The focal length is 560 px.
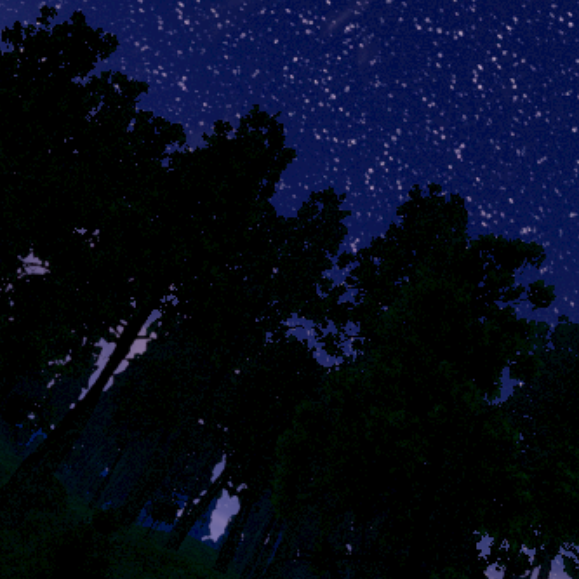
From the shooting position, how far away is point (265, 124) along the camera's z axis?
4743 cm

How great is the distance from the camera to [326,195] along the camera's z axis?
64809mm

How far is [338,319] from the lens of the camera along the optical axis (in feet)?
170

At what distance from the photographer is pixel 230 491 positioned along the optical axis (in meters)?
55.3

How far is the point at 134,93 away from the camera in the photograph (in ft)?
164
